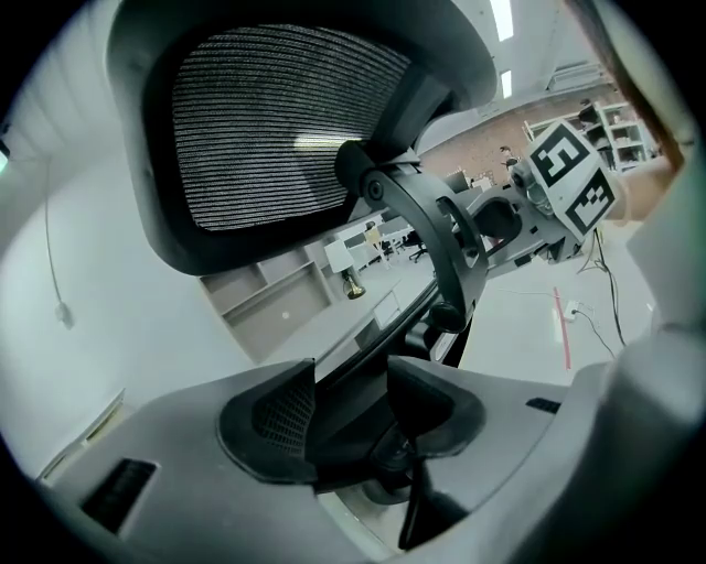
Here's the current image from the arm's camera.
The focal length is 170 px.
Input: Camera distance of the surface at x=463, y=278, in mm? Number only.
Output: 106
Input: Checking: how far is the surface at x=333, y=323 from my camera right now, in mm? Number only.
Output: 890
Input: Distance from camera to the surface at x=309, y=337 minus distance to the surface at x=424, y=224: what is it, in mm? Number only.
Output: 757
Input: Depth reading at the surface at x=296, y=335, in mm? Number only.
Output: 960
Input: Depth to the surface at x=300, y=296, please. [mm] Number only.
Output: 1062
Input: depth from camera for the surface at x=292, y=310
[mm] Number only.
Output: 1032
